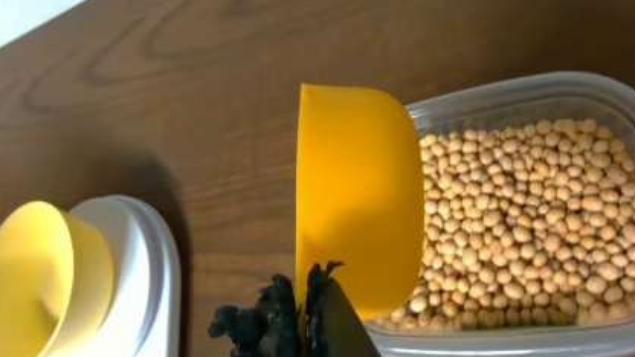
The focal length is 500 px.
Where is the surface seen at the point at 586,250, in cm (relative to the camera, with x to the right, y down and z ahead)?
(11.7, 3.1, 22.6)

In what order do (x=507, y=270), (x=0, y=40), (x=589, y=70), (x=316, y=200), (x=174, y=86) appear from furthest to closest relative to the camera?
(x=0, y=40)
(x=174, y=86)
(x=589, y=70)
(x=507, y=270)
(x=316, y=200)

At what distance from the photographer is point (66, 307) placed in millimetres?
319

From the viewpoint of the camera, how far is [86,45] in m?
0.527

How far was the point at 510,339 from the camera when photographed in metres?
0.210

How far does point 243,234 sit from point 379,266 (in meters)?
0.264

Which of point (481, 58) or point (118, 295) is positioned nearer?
point (481, 58)

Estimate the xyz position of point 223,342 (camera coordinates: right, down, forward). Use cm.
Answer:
(-6.7, 11.6, 35.5)

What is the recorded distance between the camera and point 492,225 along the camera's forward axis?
23.9 cm

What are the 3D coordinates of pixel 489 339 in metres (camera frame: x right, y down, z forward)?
(0.071, 0.066, 0.214)

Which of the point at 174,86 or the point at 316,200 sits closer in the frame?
the point at 316,200

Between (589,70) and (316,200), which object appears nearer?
(316,200)

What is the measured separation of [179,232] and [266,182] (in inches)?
3.50

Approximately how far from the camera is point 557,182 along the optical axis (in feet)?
0.780

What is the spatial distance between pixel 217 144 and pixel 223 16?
0.406ft

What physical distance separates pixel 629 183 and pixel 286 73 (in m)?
0.246

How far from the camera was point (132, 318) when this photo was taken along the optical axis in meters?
0.351

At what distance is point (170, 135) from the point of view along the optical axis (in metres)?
0.431

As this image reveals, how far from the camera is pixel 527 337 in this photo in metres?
0.207

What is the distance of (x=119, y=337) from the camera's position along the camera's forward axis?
351 millimetres

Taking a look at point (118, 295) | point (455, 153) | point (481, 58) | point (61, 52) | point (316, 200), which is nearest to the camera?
point (316, 200)

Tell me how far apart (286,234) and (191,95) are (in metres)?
0.164

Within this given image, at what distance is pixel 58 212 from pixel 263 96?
17.4cm
